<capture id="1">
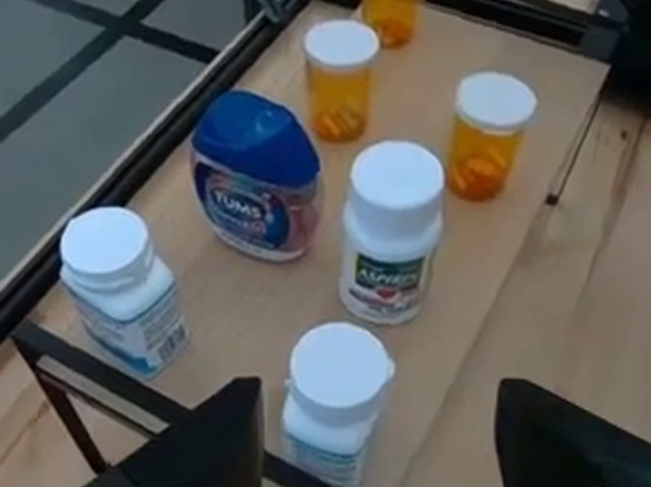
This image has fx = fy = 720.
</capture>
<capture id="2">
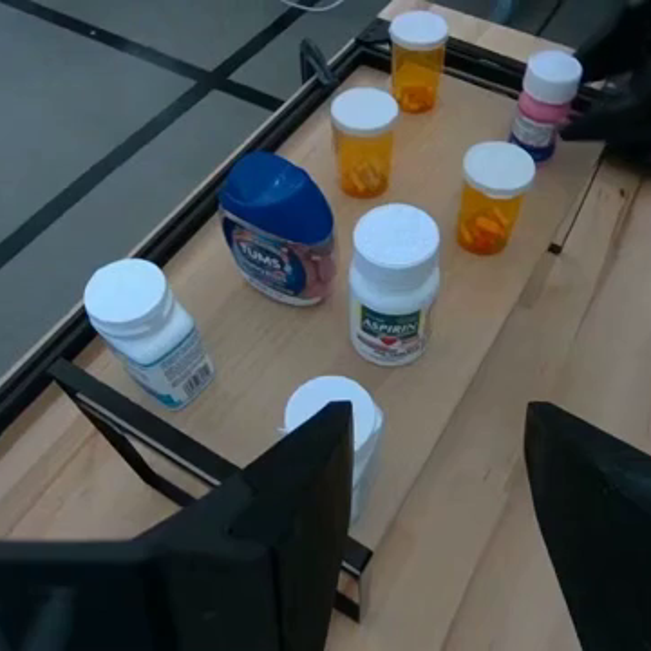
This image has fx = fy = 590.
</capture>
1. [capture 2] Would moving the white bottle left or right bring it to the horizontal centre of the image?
right
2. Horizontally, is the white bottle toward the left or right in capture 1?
left
